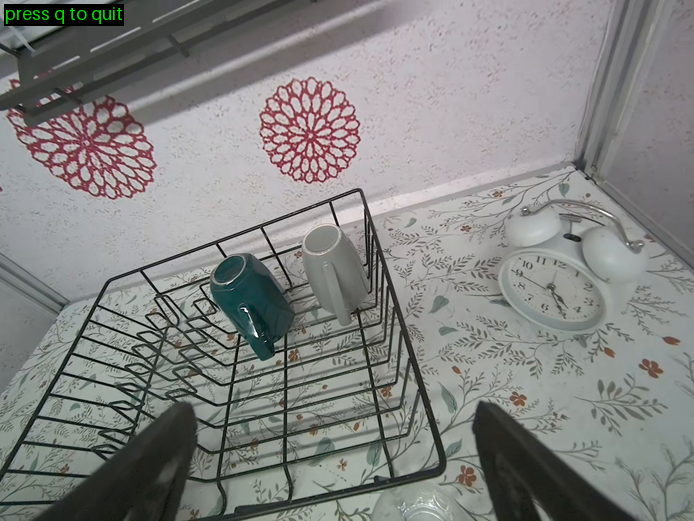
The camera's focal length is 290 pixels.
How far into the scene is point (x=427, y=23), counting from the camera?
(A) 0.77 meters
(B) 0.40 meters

B

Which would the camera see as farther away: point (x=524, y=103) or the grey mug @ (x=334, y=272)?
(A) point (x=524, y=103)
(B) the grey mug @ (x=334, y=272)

A

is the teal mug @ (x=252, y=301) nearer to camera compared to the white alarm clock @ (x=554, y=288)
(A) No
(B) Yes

A

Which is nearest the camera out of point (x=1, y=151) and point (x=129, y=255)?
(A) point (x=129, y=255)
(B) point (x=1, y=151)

B

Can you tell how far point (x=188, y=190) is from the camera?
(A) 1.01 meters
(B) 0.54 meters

B

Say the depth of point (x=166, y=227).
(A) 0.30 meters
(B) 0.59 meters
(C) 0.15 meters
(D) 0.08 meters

B

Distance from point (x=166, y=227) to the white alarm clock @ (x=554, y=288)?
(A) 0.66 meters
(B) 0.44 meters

A

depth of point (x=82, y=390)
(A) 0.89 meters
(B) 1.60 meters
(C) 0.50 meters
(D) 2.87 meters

C

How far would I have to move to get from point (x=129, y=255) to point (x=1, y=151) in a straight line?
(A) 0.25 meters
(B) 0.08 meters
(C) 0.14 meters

A

